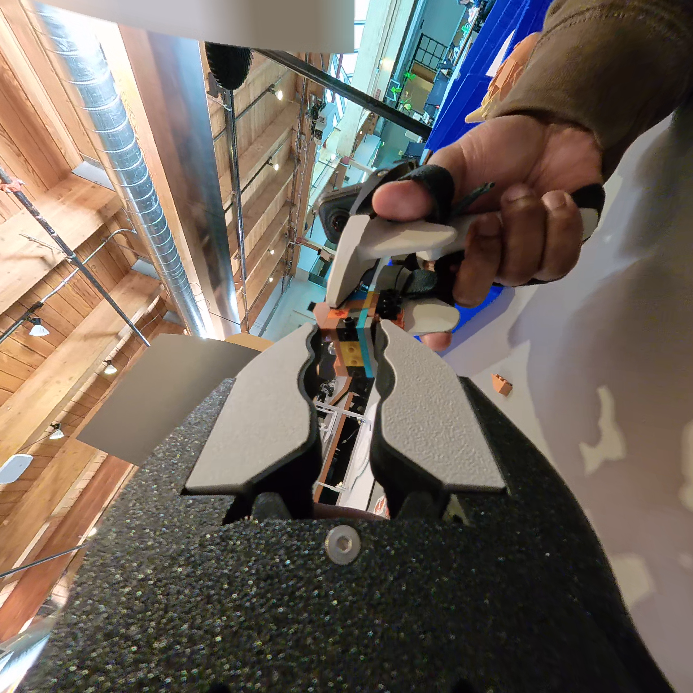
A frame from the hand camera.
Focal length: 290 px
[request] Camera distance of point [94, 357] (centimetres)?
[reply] ~306.9 centimetres.
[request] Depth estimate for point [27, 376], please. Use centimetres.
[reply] ~282.0 centimetres.
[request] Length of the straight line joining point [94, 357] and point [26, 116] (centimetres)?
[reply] ~206.1 centimetres.
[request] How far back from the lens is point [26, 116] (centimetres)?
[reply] ~199.4 centimetres.
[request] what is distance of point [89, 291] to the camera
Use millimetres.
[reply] ~3111 millimetres.
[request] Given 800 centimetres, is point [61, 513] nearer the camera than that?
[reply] Yes.
